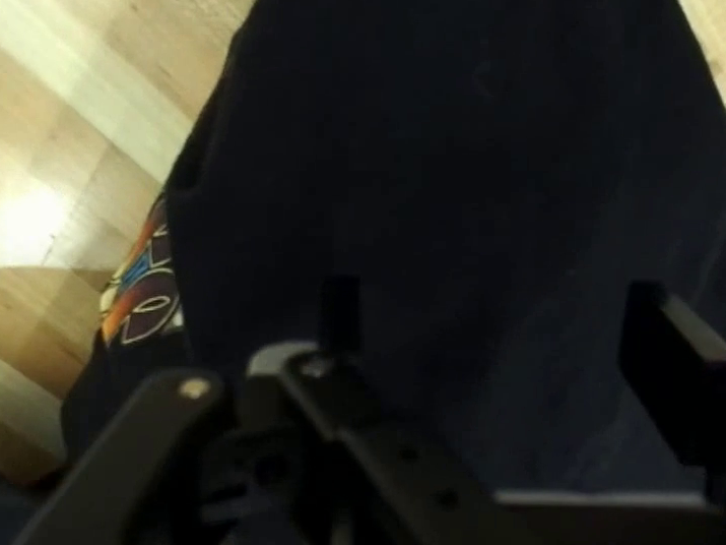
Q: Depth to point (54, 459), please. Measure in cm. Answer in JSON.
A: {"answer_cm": 33.4}
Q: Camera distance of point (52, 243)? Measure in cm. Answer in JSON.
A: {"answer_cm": 28.6}
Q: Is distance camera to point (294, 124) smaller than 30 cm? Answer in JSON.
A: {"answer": true}
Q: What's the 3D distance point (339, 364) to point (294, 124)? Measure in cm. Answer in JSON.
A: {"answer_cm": 7.9}
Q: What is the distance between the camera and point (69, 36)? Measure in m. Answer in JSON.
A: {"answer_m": 0.251}
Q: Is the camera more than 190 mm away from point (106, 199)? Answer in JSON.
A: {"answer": true}
